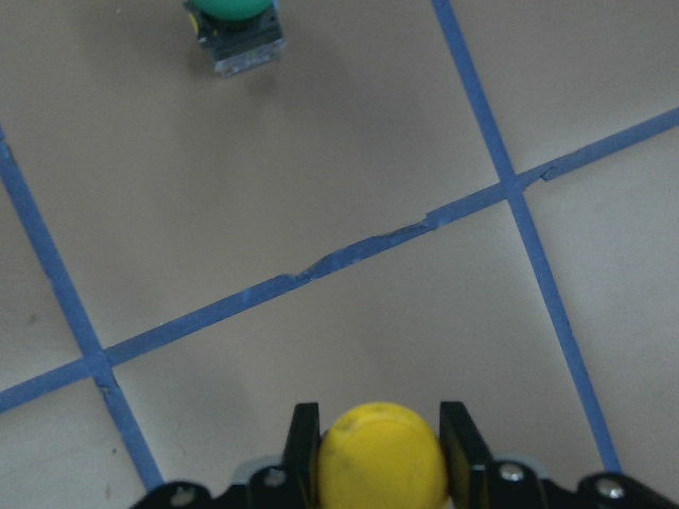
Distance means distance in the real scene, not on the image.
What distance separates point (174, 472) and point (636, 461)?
0.267 metres

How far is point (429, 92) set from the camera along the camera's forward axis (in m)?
0.267

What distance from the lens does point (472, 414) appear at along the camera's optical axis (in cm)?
27.8

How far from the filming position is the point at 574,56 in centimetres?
27.8

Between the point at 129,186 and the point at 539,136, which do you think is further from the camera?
the point at 539,136

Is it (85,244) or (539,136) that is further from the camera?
(539,136)

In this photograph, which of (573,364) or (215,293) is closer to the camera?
(215,293)

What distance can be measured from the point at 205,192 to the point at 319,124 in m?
0.069

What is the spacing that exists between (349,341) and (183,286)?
0.302 feet

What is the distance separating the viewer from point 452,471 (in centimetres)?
14.0

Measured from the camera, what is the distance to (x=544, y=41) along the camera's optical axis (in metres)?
0.275

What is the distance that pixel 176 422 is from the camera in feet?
0.839

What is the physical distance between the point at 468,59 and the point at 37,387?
282 millimetres

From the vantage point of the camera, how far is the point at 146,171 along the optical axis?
0.816 ft

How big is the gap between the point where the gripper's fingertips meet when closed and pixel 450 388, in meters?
0.127

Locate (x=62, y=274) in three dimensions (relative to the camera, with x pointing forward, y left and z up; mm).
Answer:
(245, 139, -10)

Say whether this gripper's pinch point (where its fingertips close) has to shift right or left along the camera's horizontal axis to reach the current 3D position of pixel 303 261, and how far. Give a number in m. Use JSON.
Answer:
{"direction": "left", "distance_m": 0.032}

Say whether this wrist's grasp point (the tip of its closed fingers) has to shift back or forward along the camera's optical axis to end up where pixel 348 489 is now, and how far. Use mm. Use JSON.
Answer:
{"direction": "back", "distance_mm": 23}

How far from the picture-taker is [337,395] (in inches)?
10.51

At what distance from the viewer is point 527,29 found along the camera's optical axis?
273 millimetres

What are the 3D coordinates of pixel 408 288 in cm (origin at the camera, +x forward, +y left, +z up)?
(27.0, -3.7, -1.9)

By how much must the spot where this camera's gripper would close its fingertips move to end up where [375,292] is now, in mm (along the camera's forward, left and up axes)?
(107, -6, 37)

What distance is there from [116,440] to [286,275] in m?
0.121

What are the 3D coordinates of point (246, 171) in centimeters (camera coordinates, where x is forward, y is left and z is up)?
(25.6, 4.9, 4.3)

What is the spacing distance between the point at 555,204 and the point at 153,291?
224 mm
